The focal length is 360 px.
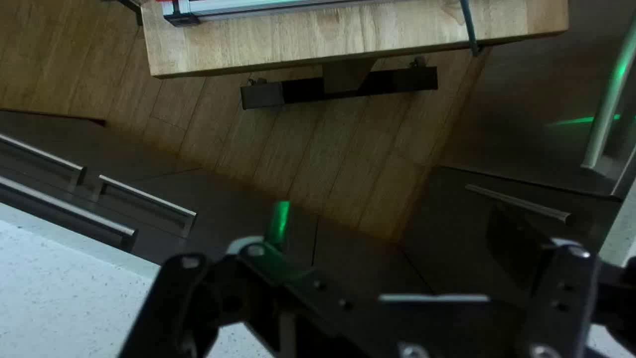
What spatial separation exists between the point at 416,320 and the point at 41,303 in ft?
1.567

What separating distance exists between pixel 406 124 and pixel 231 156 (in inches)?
27.90

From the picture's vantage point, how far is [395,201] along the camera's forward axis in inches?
57.93

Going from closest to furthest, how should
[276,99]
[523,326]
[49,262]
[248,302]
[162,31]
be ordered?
1. [523,326]
2. [248,302]
3. [49,262]
4. [162,31]
5. [276,99]

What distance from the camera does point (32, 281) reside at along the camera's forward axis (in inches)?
16.05

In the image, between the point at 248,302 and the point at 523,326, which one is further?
the point at 248,302

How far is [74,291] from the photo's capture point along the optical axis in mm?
411

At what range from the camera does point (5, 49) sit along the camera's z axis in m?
1.429

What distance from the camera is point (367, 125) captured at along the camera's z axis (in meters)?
1.446

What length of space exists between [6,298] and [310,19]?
0.521 m

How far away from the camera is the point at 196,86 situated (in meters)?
1.440

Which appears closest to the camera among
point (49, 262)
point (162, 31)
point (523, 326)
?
point (523, 326)

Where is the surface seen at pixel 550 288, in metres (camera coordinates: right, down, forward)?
(0.059, 0.028, 0.094)

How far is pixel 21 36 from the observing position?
4.673ft

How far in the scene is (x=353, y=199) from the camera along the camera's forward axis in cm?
147.3

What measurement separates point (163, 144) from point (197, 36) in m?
1.012

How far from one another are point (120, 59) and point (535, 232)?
163.4 cm

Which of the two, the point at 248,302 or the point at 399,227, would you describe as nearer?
the point at 248,302

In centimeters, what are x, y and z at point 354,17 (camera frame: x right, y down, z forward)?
(5.0, -24.4, 54.7)

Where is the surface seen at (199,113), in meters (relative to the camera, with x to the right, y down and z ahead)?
(-0.480, -0.266, 1.449)

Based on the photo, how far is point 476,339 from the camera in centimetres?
8.5

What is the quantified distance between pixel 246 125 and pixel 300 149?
234mm

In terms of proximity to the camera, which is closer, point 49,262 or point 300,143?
point 49,262
